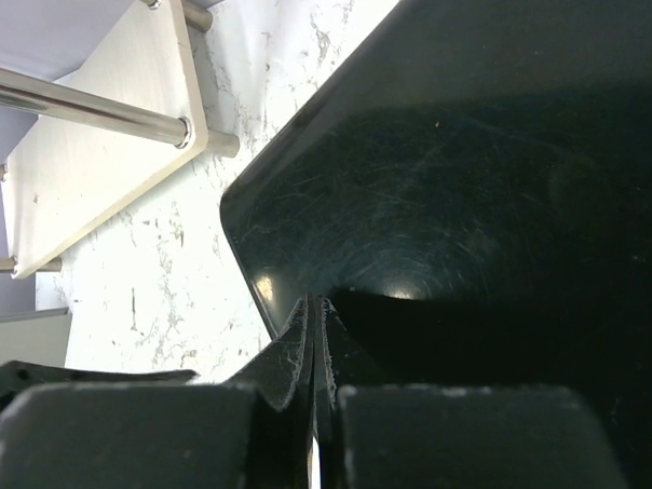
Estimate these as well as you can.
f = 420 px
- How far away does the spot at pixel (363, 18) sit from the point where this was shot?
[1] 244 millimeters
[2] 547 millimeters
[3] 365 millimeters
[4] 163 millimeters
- 3
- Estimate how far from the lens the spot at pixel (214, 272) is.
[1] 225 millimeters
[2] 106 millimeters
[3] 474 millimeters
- 3
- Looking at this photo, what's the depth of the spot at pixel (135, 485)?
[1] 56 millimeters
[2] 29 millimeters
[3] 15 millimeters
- 2
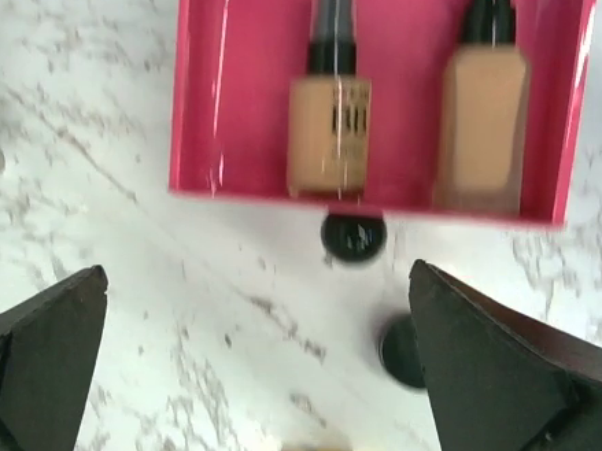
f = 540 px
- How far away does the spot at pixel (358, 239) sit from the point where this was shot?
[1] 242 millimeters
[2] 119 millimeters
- 1
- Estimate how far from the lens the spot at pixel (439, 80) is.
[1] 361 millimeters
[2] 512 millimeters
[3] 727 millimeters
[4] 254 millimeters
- 4
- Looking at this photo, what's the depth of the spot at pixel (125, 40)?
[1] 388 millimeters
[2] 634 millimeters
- 1
